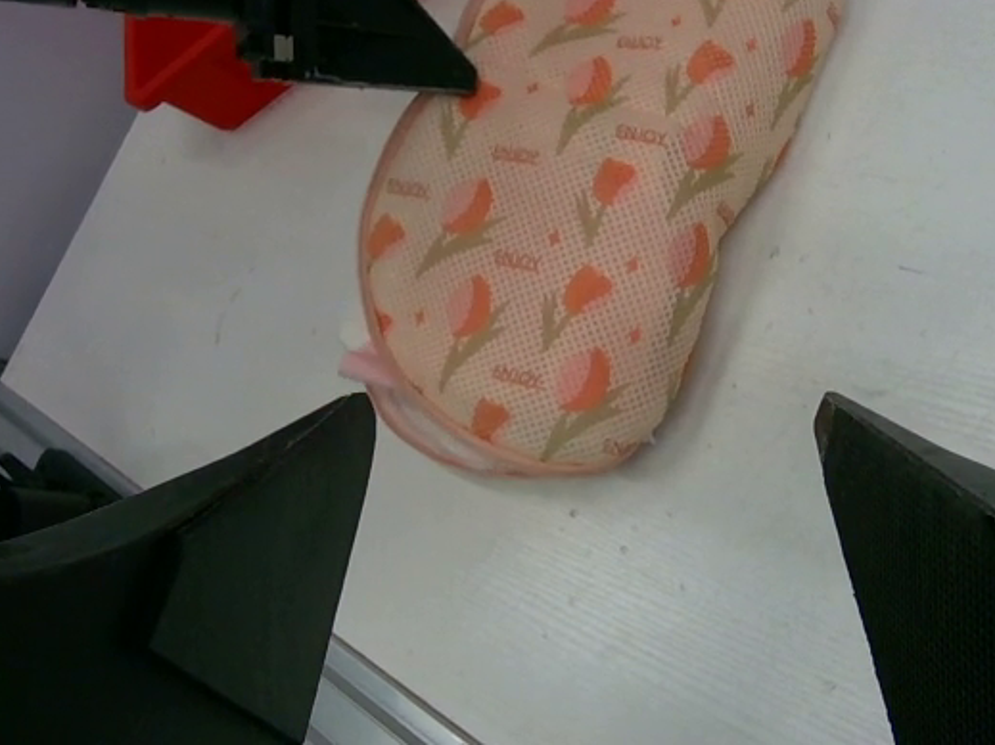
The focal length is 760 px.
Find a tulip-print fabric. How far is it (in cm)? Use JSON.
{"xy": [549, 213], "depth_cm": 34.7}
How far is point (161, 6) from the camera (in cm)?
27.5
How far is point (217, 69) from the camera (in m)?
0.55
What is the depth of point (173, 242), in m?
0.60
